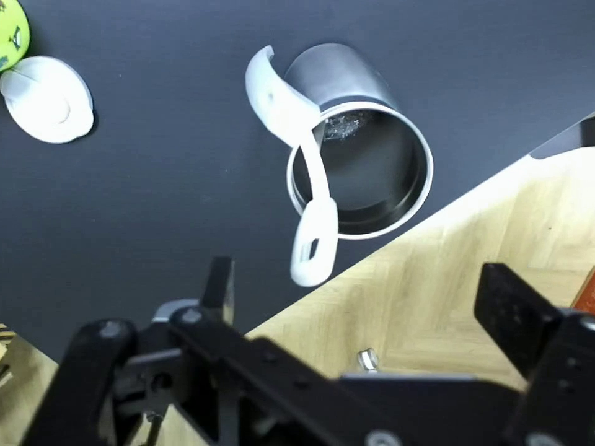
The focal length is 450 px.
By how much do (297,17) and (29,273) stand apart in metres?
0.451

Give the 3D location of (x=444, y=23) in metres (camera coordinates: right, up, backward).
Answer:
(0.140, 0.191, -0.444)

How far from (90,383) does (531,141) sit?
20.37 inches

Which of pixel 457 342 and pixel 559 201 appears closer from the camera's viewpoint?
pixel 559 201

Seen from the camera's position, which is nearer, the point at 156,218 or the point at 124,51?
the point at 124,51

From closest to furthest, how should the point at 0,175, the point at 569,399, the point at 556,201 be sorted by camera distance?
the point at 569,399 < the point at 0,175 < the point at 556,201

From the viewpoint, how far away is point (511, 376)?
1.681 metres

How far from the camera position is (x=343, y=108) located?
0.827 ft

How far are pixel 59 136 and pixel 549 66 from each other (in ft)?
1.659

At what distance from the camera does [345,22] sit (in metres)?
0.441

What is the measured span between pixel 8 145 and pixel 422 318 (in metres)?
1.360

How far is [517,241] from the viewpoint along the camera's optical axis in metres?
1.421

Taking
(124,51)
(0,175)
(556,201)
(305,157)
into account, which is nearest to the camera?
(305,157)

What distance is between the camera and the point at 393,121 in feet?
0.931

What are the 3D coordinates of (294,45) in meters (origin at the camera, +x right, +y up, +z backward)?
(-0.003, 0.175, -0.449)

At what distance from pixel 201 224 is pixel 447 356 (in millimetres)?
1359

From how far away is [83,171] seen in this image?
1.655ft

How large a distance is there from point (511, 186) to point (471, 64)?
0.978 metres

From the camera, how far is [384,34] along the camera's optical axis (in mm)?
447

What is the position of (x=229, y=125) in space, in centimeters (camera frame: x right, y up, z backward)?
(-7.3, 10.5, -48.4)

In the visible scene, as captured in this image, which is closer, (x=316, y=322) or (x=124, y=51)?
(x=124, y=51)

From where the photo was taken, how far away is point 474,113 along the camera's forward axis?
19.08 inches

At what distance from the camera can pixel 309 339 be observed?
1.581m
